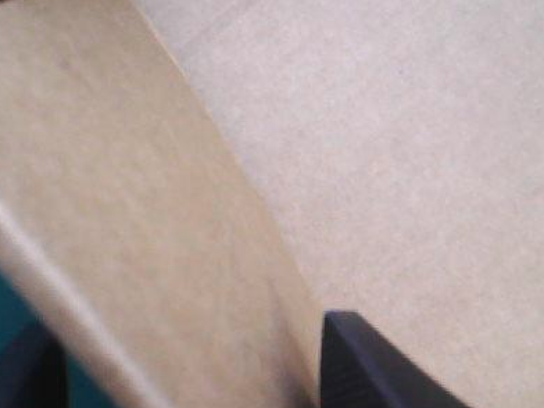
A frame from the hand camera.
### To have my jaws aim straight at the box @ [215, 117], which way in my camera view: up or down? Tell me briefly.
Looks like up.

### Along the approach axis only, how far from the fingertips to the box? No need to be exact. Tell me briefly.
6 cm.

